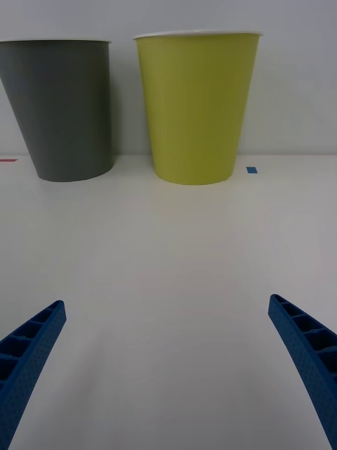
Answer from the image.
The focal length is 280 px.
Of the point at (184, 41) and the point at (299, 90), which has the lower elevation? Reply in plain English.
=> It's the point at (299, 90).
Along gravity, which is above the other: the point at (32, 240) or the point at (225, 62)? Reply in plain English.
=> It's the point at (225, 62).
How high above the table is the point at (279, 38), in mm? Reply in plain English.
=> It's 225 mm up.
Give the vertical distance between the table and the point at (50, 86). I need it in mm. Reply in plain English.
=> It's 166 mm up.
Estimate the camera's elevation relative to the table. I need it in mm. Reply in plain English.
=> The camera is at 200 mm.
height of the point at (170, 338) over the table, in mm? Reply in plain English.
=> Its height is 0 mm.
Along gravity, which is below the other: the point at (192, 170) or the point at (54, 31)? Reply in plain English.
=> The point at (192, 170) is lower.
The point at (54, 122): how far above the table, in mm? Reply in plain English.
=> Its height is 111 mm.
